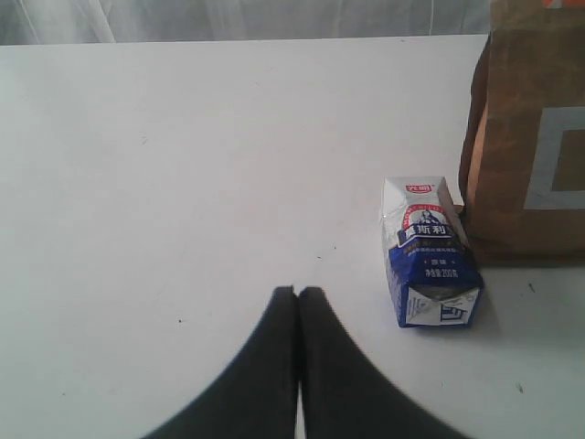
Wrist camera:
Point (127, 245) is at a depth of 35.9 cm.
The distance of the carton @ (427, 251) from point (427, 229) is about 2.0 cm.
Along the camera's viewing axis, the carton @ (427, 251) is 26.3 cm out.
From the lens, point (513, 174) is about 27.6 cm away.
